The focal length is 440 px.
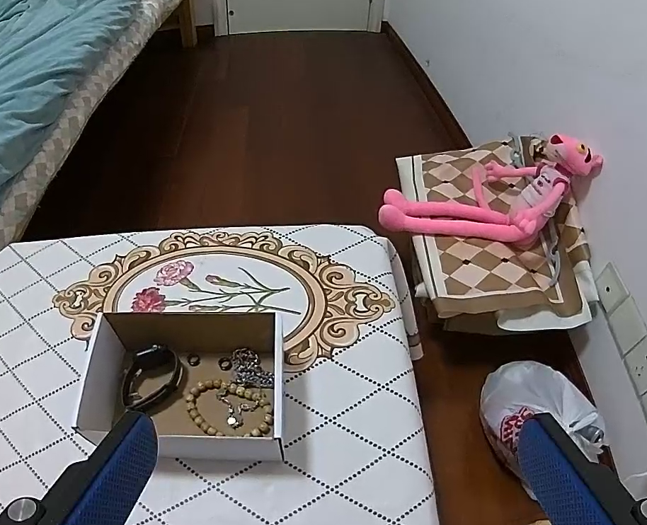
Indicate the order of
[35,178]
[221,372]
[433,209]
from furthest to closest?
[433,209] > [35,178] > [221,372]

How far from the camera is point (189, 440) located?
0.31 meters

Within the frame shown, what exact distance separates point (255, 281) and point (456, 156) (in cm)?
71.8

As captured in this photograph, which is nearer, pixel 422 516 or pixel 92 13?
pixel 422 516

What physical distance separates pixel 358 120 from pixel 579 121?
0.92 metres

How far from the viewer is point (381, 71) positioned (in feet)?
6.17

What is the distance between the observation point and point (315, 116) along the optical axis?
1570 millimetres

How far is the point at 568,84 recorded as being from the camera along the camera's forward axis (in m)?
0.79

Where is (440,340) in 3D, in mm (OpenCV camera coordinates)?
(264, 175, 952)

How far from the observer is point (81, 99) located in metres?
0.84

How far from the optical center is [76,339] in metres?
0.43

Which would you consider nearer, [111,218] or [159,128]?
[111,218]

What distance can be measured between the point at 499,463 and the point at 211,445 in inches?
26.60

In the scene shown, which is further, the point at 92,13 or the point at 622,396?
the point at 92,13

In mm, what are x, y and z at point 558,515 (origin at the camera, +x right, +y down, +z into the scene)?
(54, 57, 77)

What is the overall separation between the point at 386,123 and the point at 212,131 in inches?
25.01

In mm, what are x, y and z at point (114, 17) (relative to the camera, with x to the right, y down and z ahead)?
(-579, -687, 971)

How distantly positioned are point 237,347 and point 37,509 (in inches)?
14.34

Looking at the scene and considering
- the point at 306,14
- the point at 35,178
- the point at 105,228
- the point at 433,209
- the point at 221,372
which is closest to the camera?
the point at 221,372

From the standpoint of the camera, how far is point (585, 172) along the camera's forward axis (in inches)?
29.29

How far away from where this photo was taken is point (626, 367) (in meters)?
0.67

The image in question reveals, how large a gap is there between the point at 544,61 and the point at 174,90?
1468 mm

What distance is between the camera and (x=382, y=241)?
549 mm
